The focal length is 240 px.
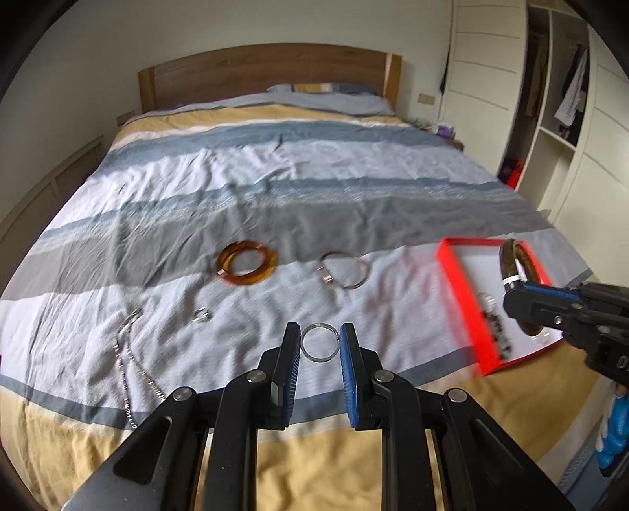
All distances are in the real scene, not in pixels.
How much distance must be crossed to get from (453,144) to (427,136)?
2.459 feet

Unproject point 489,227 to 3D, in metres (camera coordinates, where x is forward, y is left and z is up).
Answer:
(0.433, -0.375, 0.089)

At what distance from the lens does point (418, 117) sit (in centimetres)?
164.2

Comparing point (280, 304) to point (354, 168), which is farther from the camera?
point (354, 168)

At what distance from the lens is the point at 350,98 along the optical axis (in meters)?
1.210

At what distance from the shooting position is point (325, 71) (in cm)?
123.3

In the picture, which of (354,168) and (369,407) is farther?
(354,168)

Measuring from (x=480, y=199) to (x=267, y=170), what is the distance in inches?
22.70

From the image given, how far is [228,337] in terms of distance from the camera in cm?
23.9

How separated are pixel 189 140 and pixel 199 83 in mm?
788

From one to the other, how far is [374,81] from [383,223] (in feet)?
5.194

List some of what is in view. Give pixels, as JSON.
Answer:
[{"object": "silver ring", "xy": [319, 341]}]

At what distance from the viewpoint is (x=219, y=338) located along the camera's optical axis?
237 mm

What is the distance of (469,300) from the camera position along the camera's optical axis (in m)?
0.258

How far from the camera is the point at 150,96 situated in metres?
1.024

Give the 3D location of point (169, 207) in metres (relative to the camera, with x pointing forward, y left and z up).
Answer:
(0.421, 0.310, 0.124)

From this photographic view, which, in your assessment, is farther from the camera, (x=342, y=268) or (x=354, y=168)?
(x=354, y=168)

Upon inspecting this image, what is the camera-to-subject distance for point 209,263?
0.317 m
